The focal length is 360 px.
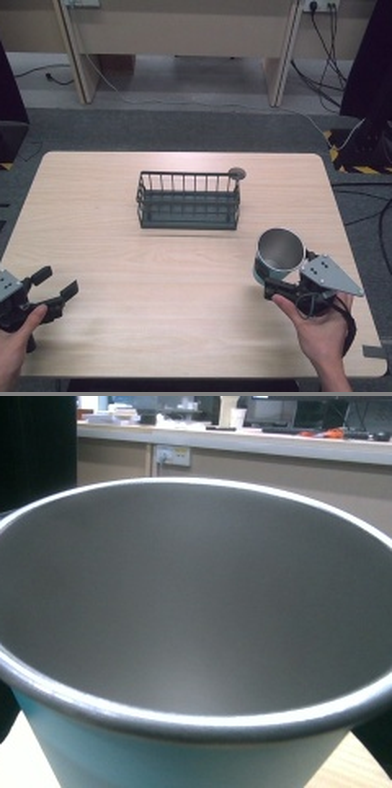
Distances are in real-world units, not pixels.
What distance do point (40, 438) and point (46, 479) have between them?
0.563 feet

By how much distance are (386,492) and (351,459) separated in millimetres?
183

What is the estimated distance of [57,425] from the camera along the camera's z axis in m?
1.482

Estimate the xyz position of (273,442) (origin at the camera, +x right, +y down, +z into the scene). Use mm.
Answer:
(305, -602, 1492)

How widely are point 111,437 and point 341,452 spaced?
3.442 feet

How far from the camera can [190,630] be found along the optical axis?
0.500 feet

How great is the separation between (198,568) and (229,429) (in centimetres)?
172.7

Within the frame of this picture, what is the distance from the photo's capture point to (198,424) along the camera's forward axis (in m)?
1.849

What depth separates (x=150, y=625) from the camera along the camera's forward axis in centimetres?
15.1

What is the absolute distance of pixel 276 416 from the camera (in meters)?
3.617

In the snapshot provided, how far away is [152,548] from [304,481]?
153.8 centimetres

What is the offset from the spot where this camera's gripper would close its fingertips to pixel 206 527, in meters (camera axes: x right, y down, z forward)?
(0.013, -0.032, 0.020)

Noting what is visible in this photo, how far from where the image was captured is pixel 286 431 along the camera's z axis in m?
1.662

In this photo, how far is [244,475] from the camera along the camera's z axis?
1.613 metres

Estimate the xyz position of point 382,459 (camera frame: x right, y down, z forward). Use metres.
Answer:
(0.659, -0.477, 1.386)

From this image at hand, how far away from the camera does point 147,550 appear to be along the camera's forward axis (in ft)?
0.446

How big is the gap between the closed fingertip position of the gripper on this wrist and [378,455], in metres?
1.515

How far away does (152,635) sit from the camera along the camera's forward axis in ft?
0.501

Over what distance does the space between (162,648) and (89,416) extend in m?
2.147

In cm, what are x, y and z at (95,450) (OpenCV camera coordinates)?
(-53.1, -74.9, 181.6)

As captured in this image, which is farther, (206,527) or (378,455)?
(378,455)

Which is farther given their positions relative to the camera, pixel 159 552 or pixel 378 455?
pixel 378 455
